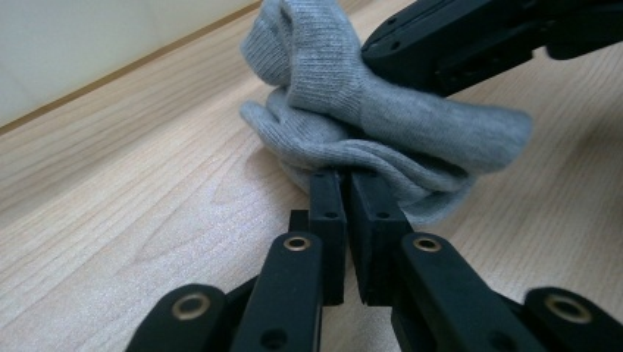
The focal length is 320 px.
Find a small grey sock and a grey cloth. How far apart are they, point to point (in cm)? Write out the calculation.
Small grey sock: pixel (475, 135), depth: about 7.2 cm
Grey cloth: pixel (444, 141), depth: about 7.7 cm
Gap in the image plane: about 0.5 cm
Depth gap = 7.7 - 7.2 = 0.5 cm
Total distance = sqrt(gap in the image plane^2 + depth gap^2) = sqrt(0.5^2 + 0.5^2) = 0.7 cm
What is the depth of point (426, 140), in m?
0.079
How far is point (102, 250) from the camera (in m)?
0.105
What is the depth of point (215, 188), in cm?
12.0
